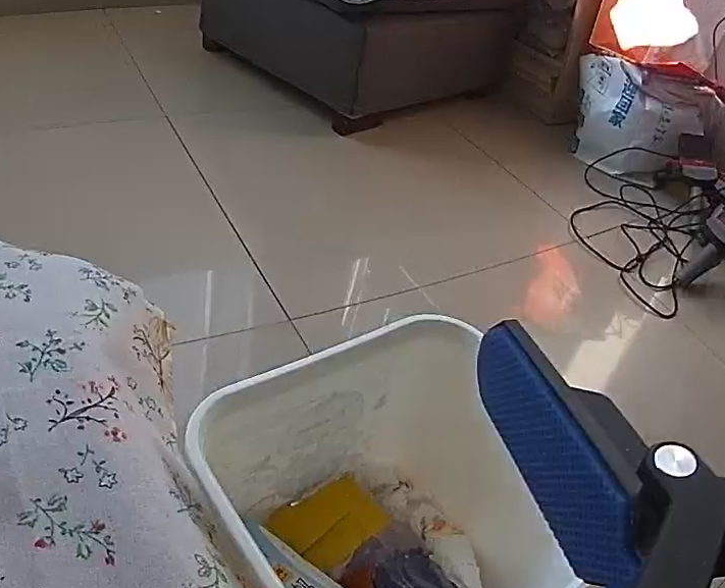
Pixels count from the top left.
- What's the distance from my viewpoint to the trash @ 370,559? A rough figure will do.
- 49 centimeters
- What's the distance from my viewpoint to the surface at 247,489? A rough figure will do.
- 44 centimeters
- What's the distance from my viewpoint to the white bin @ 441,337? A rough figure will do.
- 45 centimeters
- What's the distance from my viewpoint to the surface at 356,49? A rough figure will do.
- 108 centimeters
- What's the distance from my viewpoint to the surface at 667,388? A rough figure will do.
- 82 centimeters
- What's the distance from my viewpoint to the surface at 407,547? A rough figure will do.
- 49 centimeters
